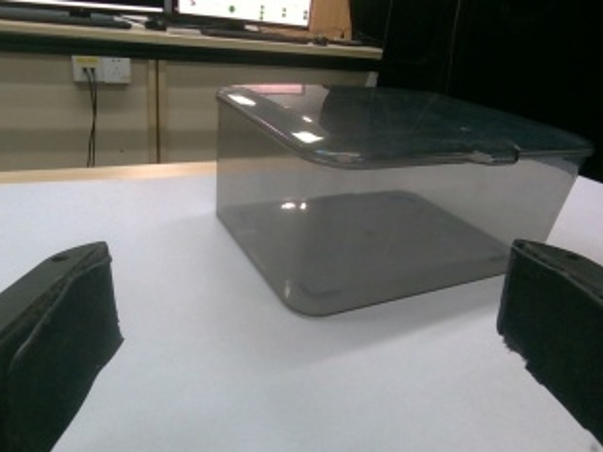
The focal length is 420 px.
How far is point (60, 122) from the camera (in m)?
1.340
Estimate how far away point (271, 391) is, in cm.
19.9
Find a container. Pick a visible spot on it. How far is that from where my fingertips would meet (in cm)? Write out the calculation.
Where the fingertips would meet: at (301, 260), depth ~ 11.4 cm
Container: at (395, 207), depth ~ 23.2 cm
Ahead = object depth - fingertip depth = 23.2 - 11.4 = 11.8 cm
Right of the fingertips ~ 6.2 cm
Down from the fingertips ~ -2.1 cm
Straight-line distance = sqrt(ahead**2 + right**2 + down**2) = sqrt(11.8**2 + 6.2**2 + (-2.1)**2) = 13.5 cm
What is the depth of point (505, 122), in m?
0.299
